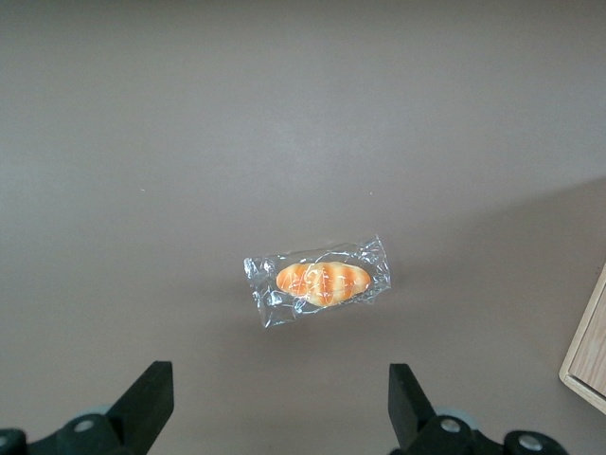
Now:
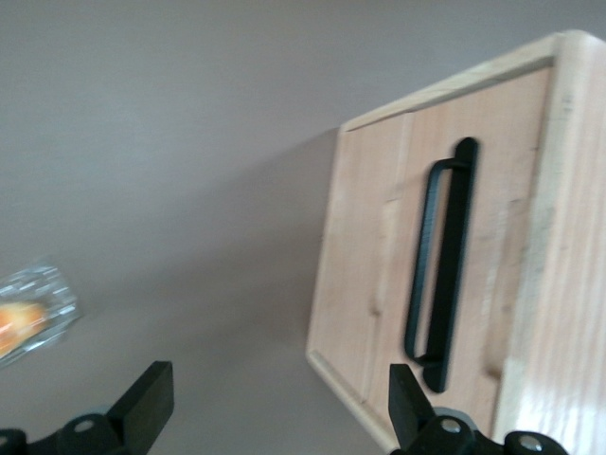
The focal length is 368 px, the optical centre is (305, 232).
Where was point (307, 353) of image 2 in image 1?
[562, 374]
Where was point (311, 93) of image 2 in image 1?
out of view
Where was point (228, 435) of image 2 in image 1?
[472, 423]
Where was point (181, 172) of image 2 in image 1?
[489, 190]
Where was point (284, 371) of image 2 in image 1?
[535, 384]
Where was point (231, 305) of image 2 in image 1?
[502, 310]
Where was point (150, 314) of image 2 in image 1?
[437, 299]
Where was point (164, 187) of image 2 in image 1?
[473, 199]
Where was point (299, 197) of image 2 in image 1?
[588, 229]
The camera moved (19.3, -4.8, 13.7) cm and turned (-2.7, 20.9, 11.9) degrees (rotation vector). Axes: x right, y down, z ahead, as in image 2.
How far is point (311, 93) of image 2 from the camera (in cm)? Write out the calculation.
Match in image 1: out of view, so can't triangulate
Estimated depth ≈ 49.3 cm
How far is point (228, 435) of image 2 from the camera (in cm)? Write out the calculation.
Match in image 1: (472, 423)
Lens distortion: small
With the camera's turn undone = (472, 423) rotated by (2.7, -20.9, -11.9) degrees = (356, 363)
Parallax in x = 356 − 228 = 128 px
Pixels from centre = 356 − 305 = 51 px
Depth = (focal length × move right − pixels from centre × move ahead) ÷ parallax = (368 × 19.3 − 51 × 13.7) ÷ 128 = (7102.4 − 698.7) ÷ 128 = 6403.7 ÷ 128 = 50.0 cm
